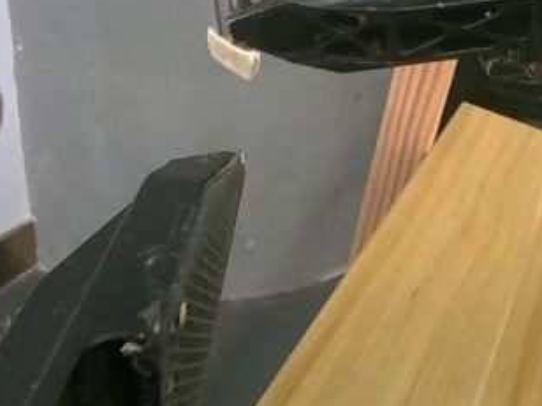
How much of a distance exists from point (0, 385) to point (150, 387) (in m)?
0.012

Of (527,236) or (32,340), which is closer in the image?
(32,340)

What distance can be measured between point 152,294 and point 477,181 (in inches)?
19.93

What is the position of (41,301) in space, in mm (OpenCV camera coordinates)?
(-21, 9, 70)

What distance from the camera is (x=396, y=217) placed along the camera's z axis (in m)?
0.508

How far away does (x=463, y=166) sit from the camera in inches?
22.15

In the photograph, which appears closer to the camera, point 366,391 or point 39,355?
point 39,355

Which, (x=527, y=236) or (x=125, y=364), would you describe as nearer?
(x=125, y=364)

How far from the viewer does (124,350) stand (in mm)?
65

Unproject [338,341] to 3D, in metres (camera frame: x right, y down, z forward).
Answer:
(0.040, 0.082, 0.415)

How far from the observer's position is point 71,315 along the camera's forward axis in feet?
0.221

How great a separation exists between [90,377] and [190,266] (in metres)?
0.014

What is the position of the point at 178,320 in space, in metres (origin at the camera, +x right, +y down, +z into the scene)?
(-0.009, 0.011, 0.069)

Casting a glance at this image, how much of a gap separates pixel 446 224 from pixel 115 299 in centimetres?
45.2

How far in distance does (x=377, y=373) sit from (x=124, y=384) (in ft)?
1.132

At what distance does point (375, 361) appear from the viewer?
1.316 ft

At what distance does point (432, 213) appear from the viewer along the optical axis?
508 millimetres

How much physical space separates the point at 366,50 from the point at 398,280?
31.2 centimetres

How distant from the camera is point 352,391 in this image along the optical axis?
0.386 metres

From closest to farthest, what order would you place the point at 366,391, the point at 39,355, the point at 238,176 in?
the point at 39,355 → the point at 238,176 → the point at 366,391

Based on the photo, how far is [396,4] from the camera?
0.150 metres

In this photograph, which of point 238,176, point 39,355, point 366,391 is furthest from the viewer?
point 366,391

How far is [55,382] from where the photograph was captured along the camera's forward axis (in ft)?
0.203
